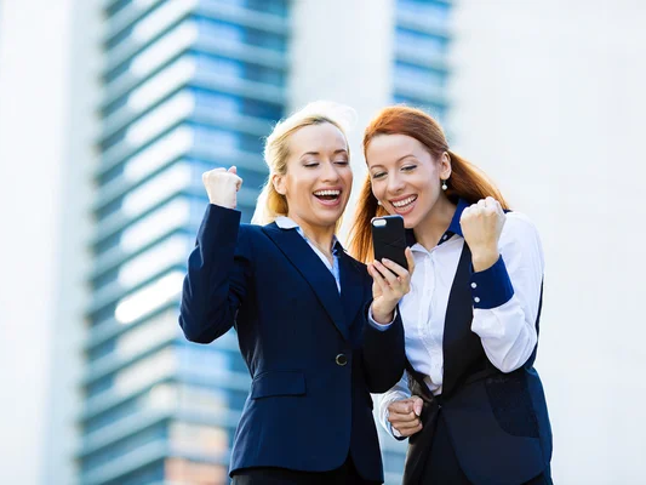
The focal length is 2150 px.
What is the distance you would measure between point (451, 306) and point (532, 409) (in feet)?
1.48

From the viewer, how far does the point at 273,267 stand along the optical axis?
20.8ft

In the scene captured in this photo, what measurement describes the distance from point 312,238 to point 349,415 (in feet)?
3.03

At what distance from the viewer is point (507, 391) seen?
6.06m

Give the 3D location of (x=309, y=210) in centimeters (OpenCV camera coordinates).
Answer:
(-4, -10, 669)

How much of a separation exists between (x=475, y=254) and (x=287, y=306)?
0.60 m

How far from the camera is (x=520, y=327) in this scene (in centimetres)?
587

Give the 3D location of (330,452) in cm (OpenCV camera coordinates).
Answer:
(2, 57, 580)

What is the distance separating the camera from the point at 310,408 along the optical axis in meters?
5.90

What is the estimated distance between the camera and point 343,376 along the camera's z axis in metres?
6.08

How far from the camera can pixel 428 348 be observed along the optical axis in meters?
6.39

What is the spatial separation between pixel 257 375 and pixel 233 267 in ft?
1.06

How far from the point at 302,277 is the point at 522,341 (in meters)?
0.75

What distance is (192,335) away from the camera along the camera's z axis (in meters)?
5.92

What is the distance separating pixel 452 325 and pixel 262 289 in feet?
1.85

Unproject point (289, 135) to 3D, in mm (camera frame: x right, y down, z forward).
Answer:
(-108, -341, 6831)

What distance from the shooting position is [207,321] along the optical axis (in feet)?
19.2

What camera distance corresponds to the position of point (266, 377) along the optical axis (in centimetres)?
600
